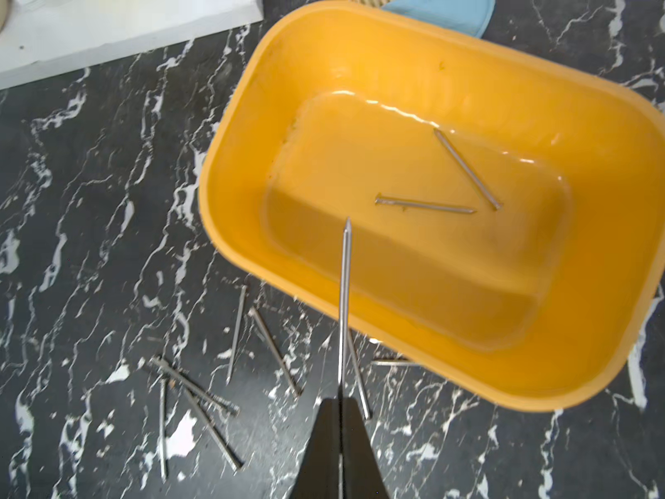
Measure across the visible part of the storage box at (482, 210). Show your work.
True span ≈ 24.7 cm
Endpoints: (231, 98), (656, 288)
Apparent span = sqrt((656 - 231)^2 + (288 - 98)^2) = 466 px
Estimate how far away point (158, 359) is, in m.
0.236
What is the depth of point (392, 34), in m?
0.173
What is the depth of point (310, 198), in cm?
22.8
